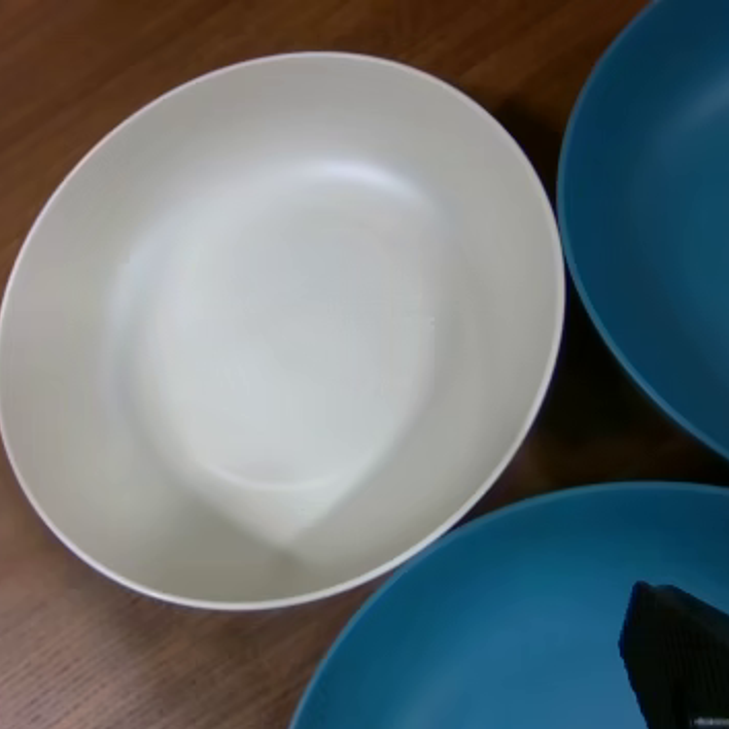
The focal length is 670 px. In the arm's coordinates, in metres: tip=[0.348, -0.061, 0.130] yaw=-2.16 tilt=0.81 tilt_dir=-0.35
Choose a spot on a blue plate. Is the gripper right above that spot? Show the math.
Blue plate: at (476, 655)
Where the gripper would land: (412, 613)
Offset right in the image ~ 0.016 m
Offset up in the image ~ -0.012 m
Image right, in the arm's axes = (cos(yaw), sin(yaw)) = (cos(-2.16), sin(-2.16)) = (-0.556, -0.831)
Image up, in the arm's axes = (-sin(yaw), cos(yaw)) = (0.831, -0.556)
Move = offset right * image right + offset up * image up = 0.016 * (-0.556, -0.831) + (-0.012) * (0.831, -0.556) = (-0.019, -0.007) m
New position = tip + move = (0.348, -0.061) + (-0.019, -0.007) = (0.329, -0.068) m
Distance to move = sqrt((-0.019)**2 + (-0.007)**2) = 0.02025 m
Lined up (within 0.02 m)? 0.02025 >= 0.02, so no
